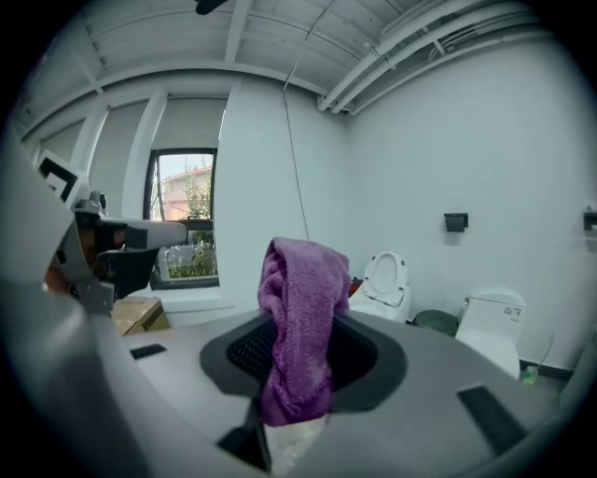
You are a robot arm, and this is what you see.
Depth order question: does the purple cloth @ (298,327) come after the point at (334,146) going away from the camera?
No
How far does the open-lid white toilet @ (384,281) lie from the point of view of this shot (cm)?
99.6 cm
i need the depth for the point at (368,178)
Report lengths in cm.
144.5 cm
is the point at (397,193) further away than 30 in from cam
Yes
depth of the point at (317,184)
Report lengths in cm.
143.6 cm
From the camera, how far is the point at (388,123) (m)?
1.114 m
